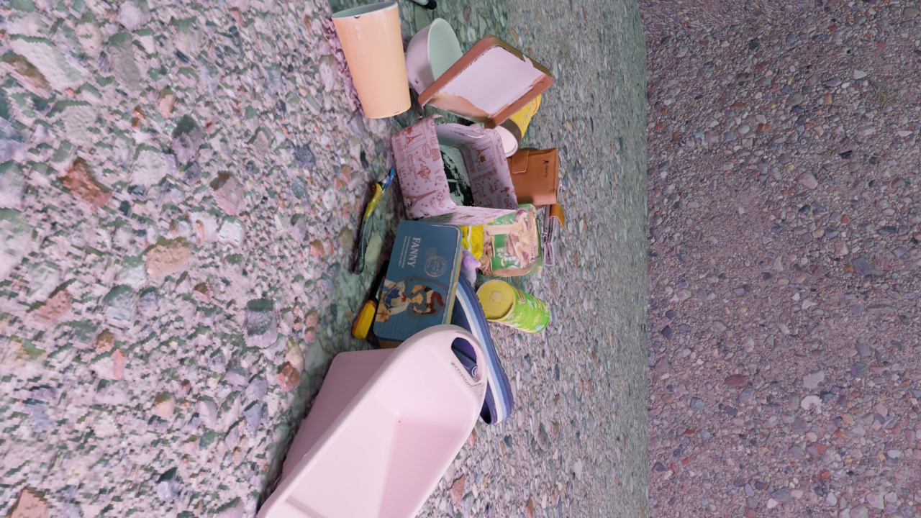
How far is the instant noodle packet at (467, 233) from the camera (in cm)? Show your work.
Edges: (460, 178), (480, 261)
Physical size: about 13.2 cm
Apparent size = sqrt((480 - 460)^2 + (261 - 178)^2) = 85 px
Focal length: about 660 px
Depth = focal length * physical size / apparent size = 660 * 13.2 / 85 = 102.5 cm
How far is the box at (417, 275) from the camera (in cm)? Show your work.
Edges: (418, 220), (393, 347)
Physical size: about 16.2 cm
Apparent size = sqrt((418 - 393)^2 + (347 - 220)^2) = 129 px
Depth = focal length * physical size / apparent size = 660 * 16.2 / 129 = 82.9 cm
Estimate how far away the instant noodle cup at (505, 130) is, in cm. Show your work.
Edges: (461, 120), (542, 96)
Physical size: about 14.3 cm
Apparent size = sqrt((542 - 461)^2 + (120 - 96)^2) = 84 px
Depth = focal length * physical size / apparent size = 660 * 14.3 / 84 = 112.4 cm
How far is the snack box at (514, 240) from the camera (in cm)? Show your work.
Edges: (520, 204), (520, 276)
Physical size: about 12.4 cm
Apparent size = 276 - 204 = 72 px
Depth = focal length * physical size / apparent size = 660 * 12.4 / 72 = 113.7 cm
